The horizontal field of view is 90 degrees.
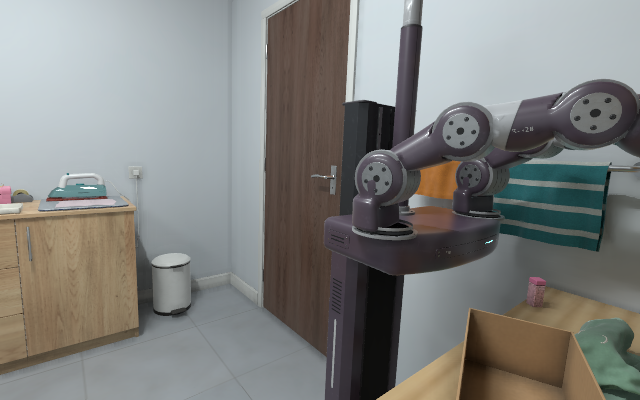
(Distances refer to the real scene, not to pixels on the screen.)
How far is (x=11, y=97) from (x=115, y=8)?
0.805 meters

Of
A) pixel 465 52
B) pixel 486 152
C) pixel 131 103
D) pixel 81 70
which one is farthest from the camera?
pixel 131 103

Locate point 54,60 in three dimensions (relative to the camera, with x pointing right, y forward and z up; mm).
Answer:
(-1557, 1874, 818)

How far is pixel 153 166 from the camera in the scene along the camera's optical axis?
227.7cm

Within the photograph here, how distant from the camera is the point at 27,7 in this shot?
1774mm

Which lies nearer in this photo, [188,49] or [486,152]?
[486,152]

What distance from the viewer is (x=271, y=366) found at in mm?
1713

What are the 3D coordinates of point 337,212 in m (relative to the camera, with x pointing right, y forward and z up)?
(0.091, 1.655, -0.065)

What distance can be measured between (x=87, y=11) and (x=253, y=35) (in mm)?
990

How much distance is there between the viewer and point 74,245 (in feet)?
5.442

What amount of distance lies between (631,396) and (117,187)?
251.7cm

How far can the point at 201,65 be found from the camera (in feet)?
7.836

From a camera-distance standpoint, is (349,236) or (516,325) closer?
(516,325)

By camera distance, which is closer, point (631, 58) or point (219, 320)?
point (631, 58)

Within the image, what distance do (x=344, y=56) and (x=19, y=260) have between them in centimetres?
184.5

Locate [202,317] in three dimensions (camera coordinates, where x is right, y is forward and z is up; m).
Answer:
(-0.803, 2.184, -0.803)

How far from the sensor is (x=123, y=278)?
1.821 meters

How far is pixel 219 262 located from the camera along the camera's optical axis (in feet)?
8.824

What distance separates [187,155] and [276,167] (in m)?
0.790

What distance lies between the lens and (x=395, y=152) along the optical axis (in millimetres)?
579

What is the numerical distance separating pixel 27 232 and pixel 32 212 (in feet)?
0.341

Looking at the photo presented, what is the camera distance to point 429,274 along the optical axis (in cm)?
125.1

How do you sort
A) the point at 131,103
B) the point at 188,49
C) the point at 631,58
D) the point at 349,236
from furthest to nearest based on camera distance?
the point at 188,49 → the point at 131,103 → the point at 631,58 → the point at 349,236
